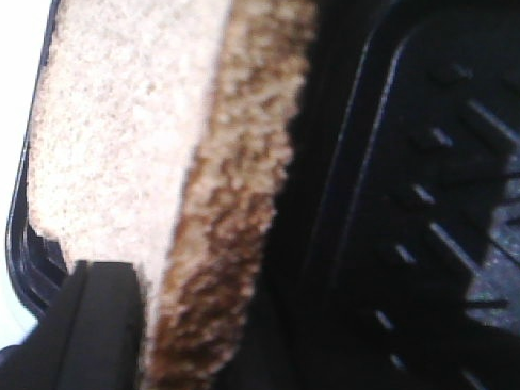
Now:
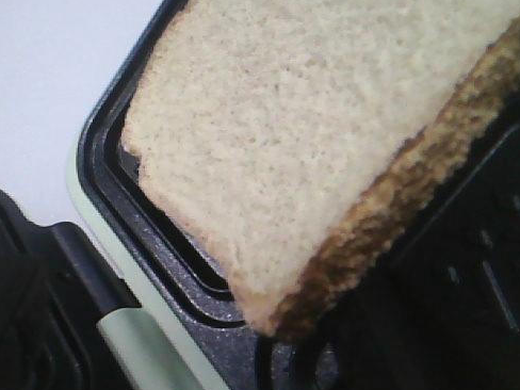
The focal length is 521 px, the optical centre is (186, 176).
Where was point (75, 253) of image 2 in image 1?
hidden
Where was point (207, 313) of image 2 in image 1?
out of view
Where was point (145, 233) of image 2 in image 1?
hidden
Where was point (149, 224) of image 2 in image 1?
hidden
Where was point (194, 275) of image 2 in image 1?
hidden
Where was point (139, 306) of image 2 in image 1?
out of view
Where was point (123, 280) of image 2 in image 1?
out of view
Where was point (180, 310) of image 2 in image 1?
out of view
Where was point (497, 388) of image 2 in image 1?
on the gripper
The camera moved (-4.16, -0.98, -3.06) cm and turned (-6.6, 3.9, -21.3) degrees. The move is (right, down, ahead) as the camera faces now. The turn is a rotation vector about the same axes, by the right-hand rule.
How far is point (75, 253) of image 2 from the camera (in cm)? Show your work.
Match in image 1: hidden, so can't triangulate
Depth by eye ≈ 20.5 cm
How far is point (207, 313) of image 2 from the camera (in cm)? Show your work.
Match in image 1: out of view, so can't triangulate
Depth by eye ≈ 17.6 cm
